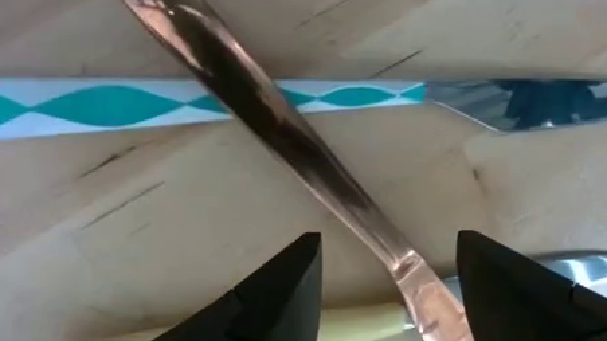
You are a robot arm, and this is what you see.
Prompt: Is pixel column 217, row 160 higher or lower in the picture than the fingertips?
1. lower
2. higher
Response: 2

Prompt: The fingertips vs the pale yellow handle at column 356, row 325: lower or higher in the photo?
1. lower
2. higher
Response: 2

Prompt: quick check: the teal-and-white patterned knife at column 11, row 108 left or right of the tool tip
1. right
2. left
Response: 2

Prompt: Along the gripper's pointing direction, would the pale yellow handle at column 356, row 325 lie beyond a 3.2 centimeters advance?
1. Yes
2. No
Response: 2

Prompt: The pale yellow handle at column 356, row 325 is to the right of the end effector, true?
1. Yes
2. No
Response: 2

